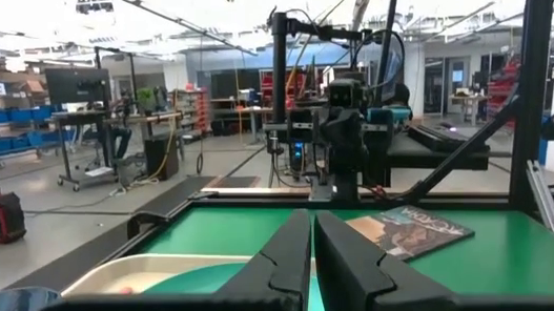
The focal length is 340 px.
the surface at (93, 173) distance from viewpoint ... 3.6 metres
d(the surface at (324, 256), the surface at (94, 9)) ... 5.5 metres
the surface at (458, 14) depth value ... 4.2 metres
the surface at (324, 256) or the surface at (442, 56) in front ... The surface at (324, 256)
